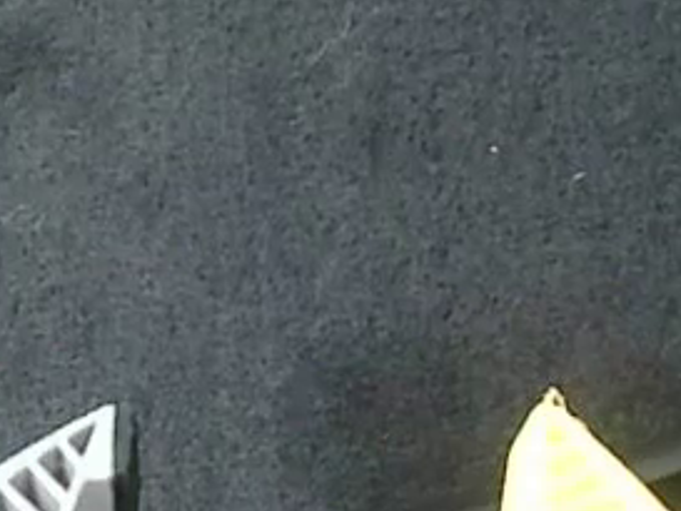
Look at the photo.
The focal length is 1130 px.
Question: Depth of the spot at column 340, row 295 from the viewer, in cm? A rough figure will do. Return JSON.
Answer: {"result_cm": 15}

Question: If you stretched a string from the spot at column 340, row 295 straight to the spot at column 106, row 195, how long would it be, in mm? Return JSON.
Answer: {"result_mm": 37}

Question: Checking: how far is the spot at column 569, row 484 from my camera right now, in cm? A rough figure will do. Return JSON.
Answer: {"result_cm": 11}

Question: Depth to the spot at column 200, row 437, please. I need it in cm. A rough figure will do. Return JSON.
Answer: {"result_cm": 15}

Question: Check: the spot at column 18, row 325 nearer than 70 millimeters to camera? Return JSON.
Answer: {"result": false}

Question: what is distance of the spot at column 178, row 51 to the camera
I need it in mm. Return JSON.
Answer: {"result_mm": 160}

